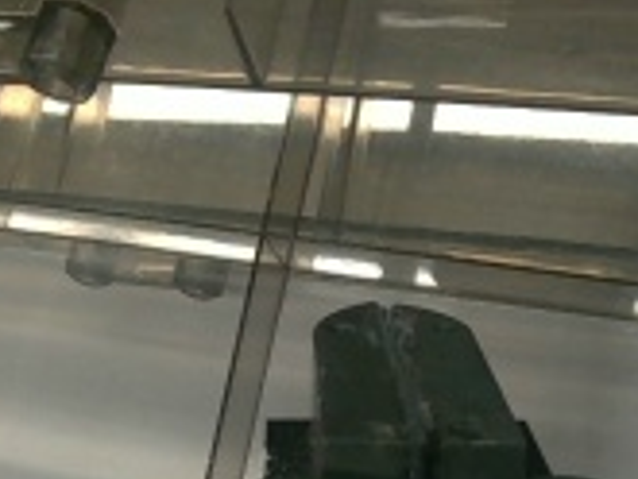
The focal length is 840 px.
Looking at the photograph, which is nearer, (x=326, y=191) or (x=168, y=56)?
(x=168, y=56)

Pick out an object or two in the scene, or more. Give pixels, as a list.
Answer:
- smoky clear plastic drawer box (133, 253)

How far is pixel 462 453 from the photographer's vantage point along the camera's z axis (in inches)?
2.94

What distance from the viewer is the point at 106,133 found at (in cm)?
21.3

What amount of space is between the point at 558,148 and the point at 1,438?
14.1cm

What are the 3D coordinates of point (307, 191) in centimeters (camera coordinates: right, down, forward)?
(-0.3, -1.1, 19.6)

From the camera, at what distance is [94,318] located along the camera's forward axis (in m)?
0.20

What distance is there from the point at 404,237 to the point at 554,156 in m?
0.04

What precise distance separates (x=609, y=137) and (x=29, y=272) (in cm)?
13.8

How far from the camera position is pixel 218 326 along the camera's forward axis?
0.19 metres

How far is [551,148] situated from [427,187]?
1.12 inches

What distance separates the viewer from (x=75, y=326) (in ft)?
0.64

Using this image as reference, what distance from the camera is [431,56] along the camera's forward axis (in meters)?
0.12

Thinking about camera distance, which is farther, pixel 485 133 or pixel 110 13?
pixel 485 133

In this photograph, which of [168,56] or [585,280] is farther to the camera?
[585,280]

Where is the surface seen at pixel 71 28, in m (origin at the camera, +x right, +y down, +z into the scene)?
(-0.033, -0.028, 0.116)

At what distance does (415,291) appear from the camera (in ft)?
0.60

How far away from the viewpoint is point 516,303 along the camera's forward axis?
0.18 metres
